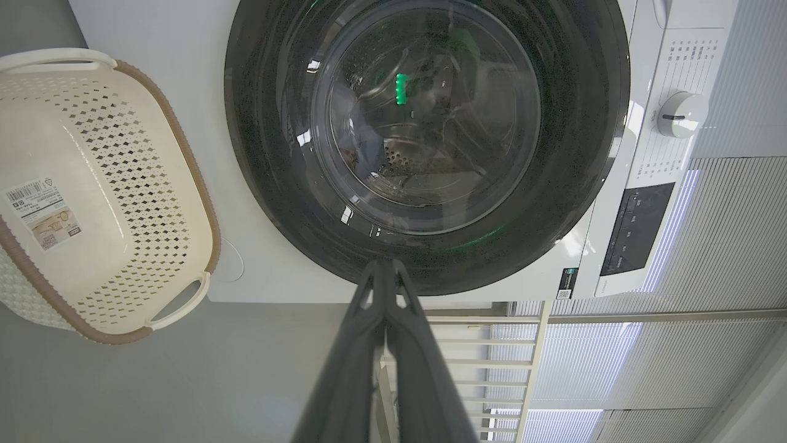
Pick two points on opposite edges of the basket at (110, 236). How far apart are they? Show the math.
Real size ≈ 28.7 cm
Endpoints: (110, 57), (110, 343)
Apparent size = 343 − 57 = 286 px
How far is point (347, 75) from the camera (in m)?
0.38
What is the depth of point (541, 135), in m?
0.35
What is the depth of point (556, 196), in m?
0.36
